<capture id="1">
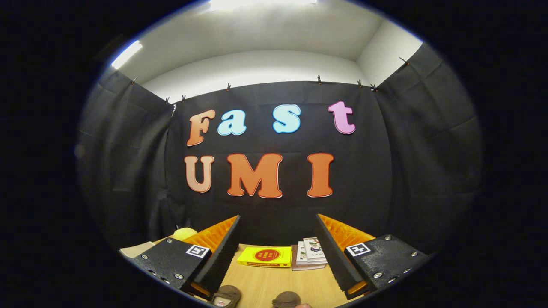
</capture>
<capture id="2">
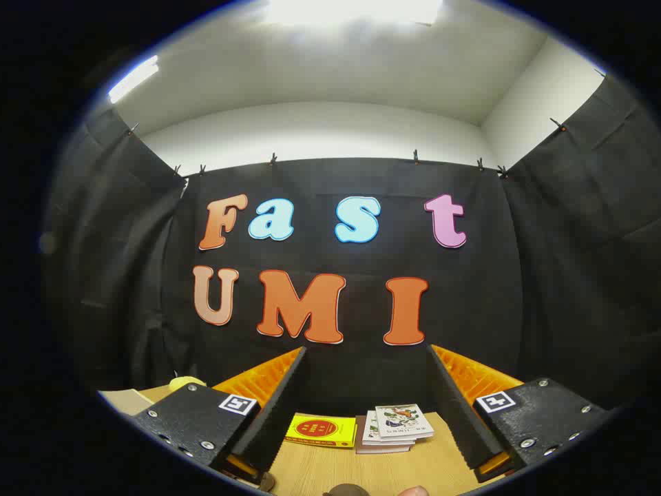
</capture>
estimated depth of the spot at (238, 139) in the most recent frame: 1.458 m.
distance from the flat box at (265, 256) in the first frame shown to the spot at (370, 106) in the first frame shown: 1.178 m.
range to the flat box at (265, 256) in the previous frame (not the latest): 0.529 m.
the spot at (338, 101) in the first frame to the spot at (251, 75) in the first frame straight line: 0.943 m.
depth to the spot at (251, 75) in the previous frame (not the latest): 1.163 m.
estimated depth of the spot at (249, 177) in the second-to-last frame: 0.855 m.
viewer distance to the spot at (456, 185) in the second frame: 0.809 m.
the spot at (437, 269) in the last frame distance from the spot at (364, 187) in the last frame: 0.477 m.
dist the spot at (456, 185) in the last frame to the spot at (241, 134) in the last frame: 1.590 m.
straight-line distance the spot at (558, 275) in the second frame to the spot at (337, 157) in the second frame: 1.120 m.
